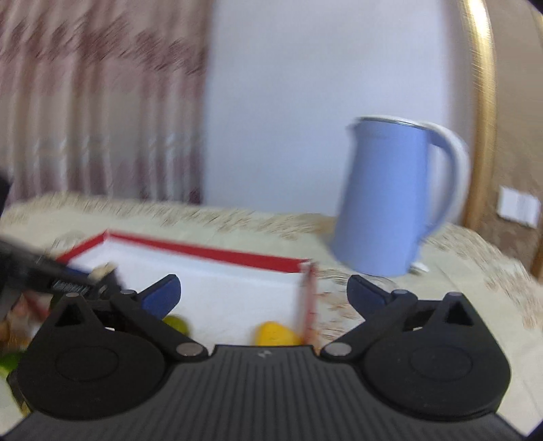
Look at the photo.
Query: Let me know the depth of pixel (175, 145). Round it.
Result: 121 centimetres
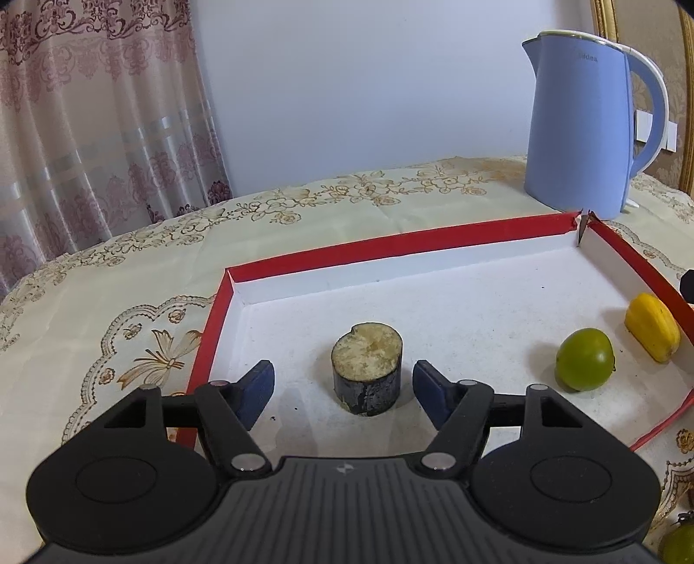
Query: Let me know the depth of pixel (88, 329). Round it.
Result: 25 centimetres
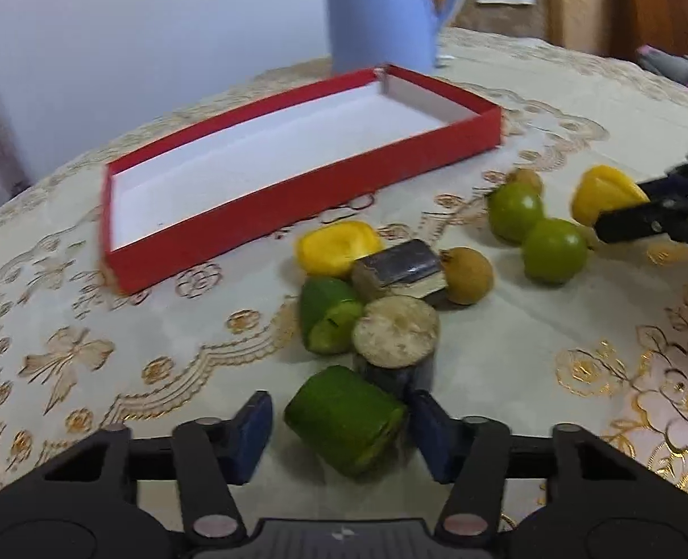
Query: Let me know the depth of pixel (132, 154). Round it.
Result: 36 centimetres
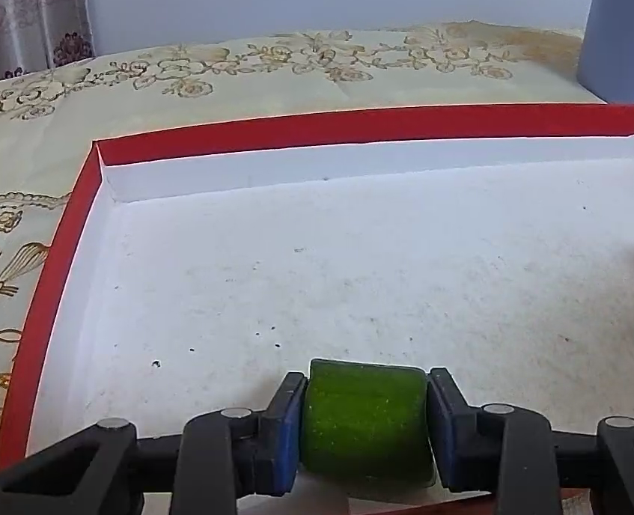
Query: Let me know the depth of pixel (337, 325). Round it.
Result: 20 centimetres
